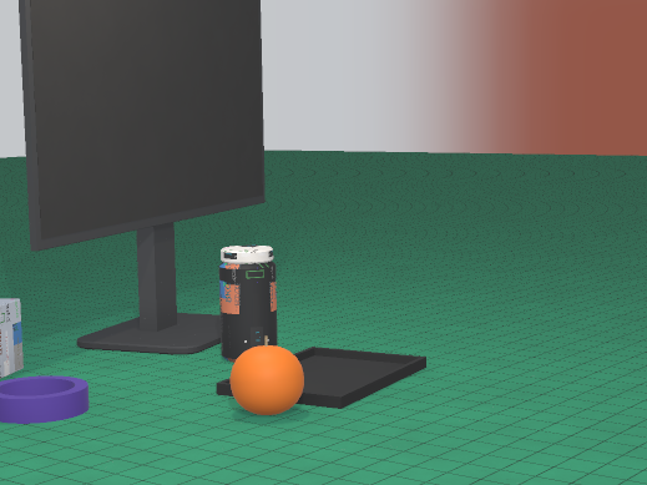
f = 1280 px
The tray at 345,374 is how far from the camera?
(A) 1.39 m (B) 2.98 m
(A)

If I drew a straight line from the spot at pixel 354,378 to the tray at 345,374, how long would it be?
0.02 m

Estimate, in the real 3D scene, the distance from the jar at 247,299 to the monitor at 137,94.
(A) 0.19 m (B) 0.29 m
(B)

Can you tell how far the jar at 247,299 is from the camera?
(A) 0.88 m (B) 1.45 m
(B)

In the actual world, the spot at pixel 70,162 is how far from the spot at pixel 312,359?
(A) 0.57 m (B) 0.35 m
(B)

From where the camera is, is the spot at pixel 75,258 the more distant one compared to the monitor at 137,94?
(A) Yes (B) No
(A)

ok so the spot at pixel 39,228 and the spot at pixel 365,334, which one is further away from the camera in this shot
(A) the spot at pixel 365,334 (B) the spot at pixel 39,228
(A)

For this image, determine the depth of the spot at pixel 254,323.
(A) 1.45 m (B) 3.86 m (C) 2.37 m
(A)

